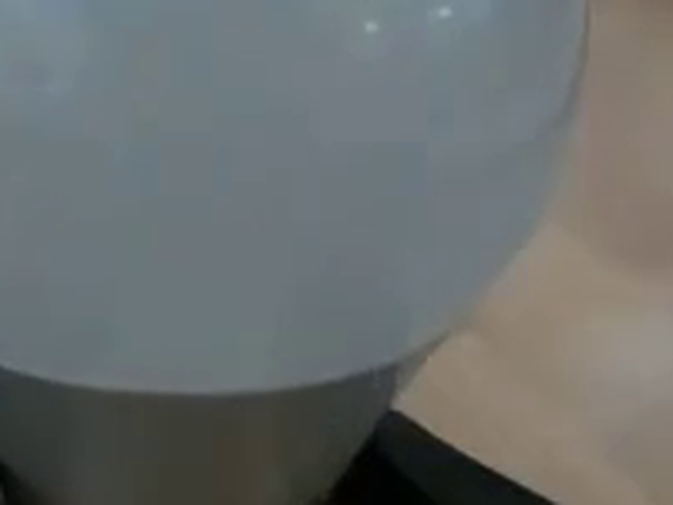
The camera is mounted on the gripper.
Q: Need depth of the point at [365, 358] from the camera.
[a] 114 millimetres [b] 76 millimetres
A: b
Q: Judging by depth only, is the point at [597, 469] nearer to the viewer than the point at [375, 304]?
[a] No [b] Yes
A: a
Q: Depth of the point at [509, 493] from the viewer?
[a] 52 millimetres [b] 90 millimetres
A: b
Q: Who's farther from the camera here, the point at [577, 166] or the point at [462, 442]?
[a] the point at [577, 166] [b] the point at [462, 442]
A: a
Q: From the camera, how far is the point at [529, 31]?
[a] 144 millimetres [b] 78 millimetres [c] 263 millimetres [d] 43 millimetres
A: b
Q: What is the distance between the point at [375, 304] and the point at [509, 493], measured point to point?
[a] 13 millimetres [b] 42 millimetres [c] 23 millimetres [d] 75 millimetres
A: c
